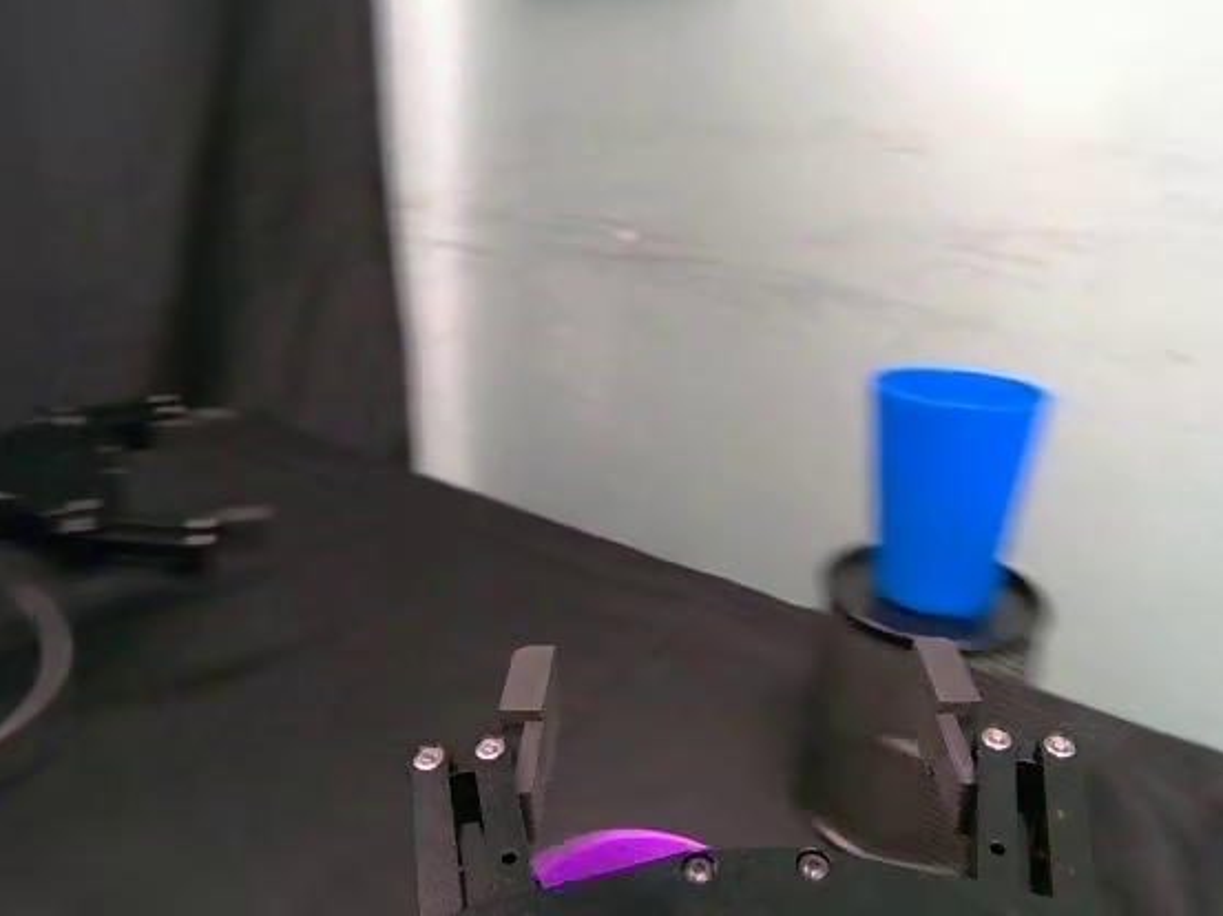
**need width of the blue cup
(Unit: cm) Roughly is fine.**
About 5 cm.

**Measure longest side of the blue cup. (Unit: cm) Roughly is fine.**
Around 10 cm, longest side.

